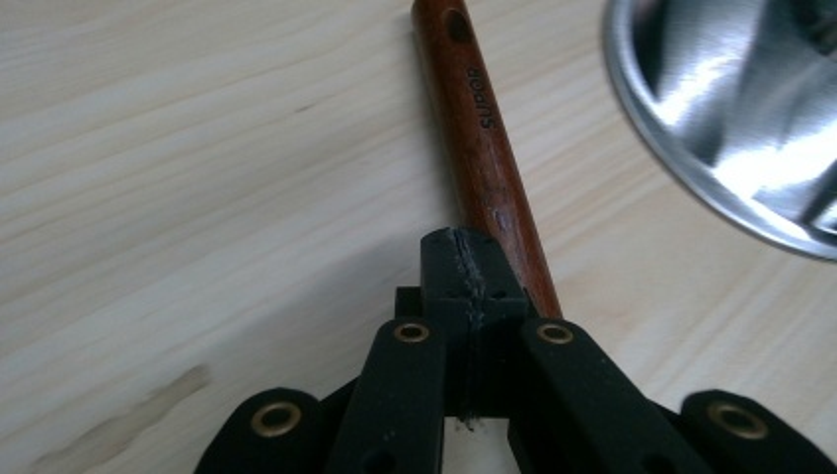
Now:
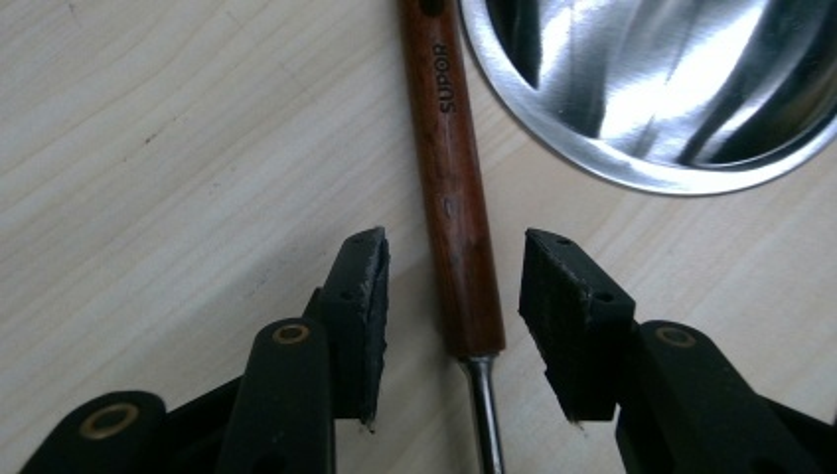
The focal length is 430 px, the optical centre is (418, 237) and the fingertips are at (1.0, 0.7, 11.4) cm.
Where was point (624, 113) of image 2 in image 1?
[750, 169]
